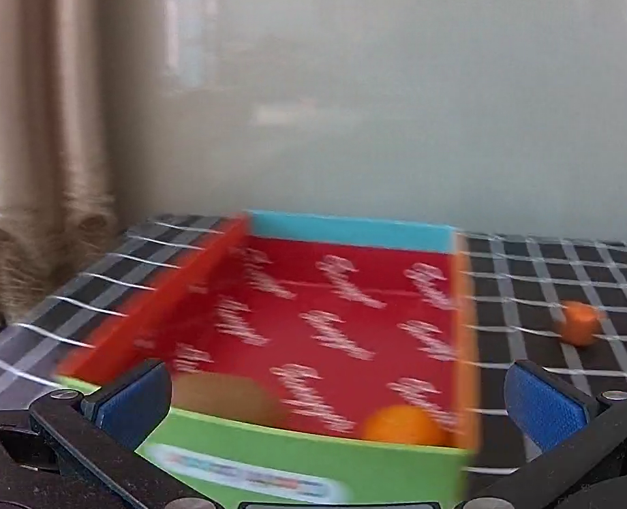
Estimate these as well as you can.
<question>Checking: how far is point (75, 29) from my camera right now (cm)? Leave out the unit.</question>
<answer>50.8</answer>
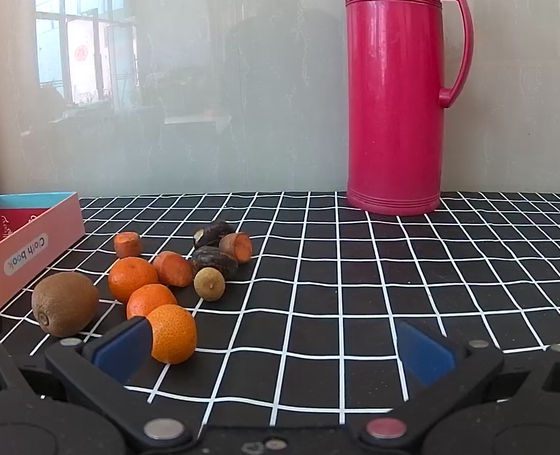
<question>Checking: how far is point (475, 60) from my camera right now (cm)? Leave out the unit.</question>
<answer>48.9</answer>
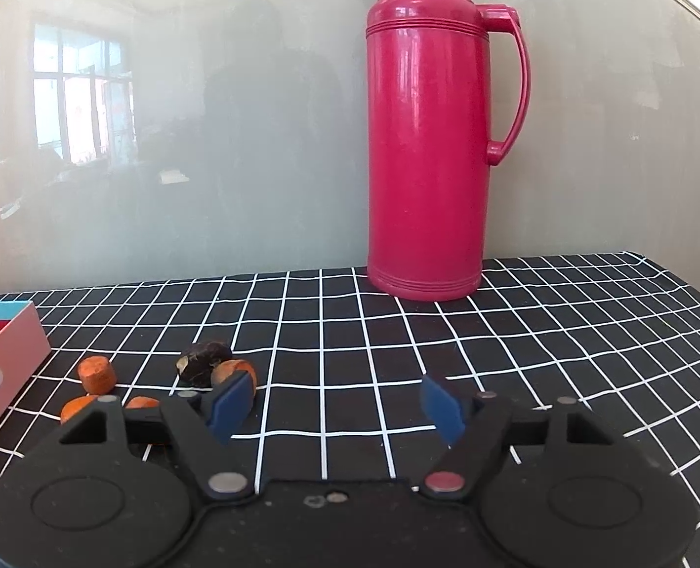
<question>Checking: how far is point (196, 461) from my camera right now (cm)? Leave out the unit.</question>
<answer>5.9</answer>
